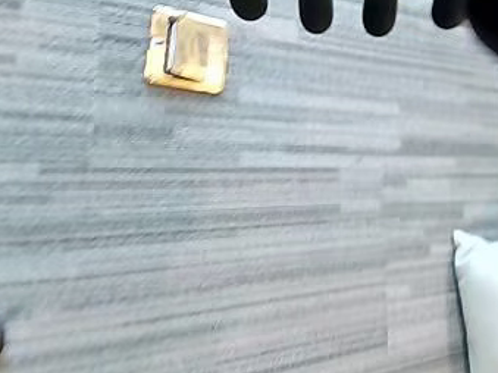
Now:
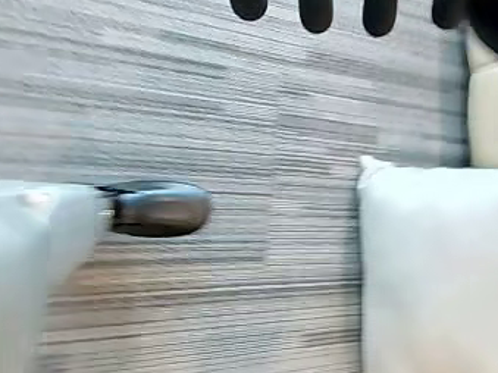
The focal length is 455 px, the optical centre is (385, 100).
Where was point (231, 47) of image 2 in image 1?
[340, 149]
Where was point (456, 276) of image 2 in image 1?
out of view
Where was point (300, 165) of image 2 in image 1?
[405, 249]
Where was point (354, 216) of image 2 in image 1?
[452, 290]
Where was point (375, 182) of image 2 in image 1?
[471, 258]
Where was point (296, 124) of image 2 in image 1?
[397, 211]
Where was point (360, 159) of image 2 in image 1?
[452, 235]
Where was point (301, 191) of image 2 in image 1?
[409, 274]
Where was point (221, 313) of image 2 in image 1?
out of view
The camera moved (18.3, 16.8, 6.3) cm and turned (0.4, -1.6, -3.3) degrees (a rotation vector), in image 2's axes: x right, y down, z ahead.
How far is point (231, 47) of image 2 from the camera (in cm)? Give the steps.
Same point in image 1: (340, 149)
Lens distortion: small
Without the rotation = (340, 149) rotated by (-0.4, 1.6, 3.3) degrees = (350, 150)
Shift in x = 350 - 231 = 119 px
Pixels from centre = 350 - 385 = -35 px
Depth = (focal length * move right - pixels from centre * move ahead) / shift = (455 * 18.3 - (-35) * 6.3) / 119 = (8326.5 - (-220.5)) / 119 = 8547 / 119 = 71.8 cm
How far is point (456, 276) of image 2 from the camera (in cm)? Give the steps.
Same point in image 1: out of view, so can't triangulate
Depth: about 65.7 cm
